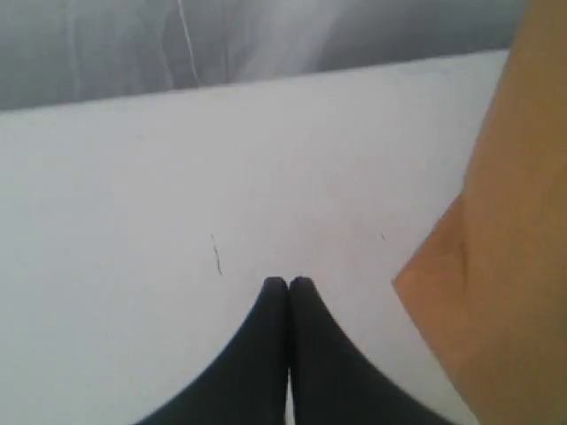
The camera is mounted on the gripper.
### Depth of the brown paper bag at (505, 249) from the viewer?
Maybe 221 millimetres.

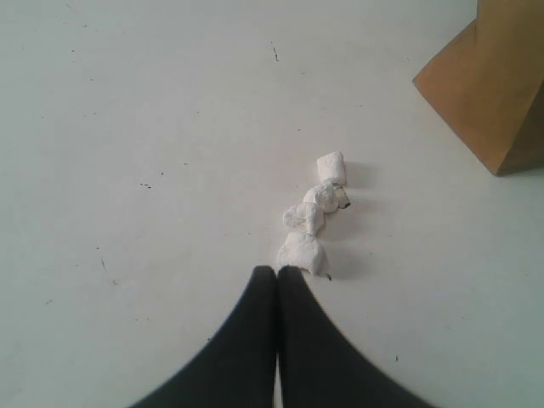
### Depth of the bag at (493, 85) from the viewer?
Maybe 320 millimetres.

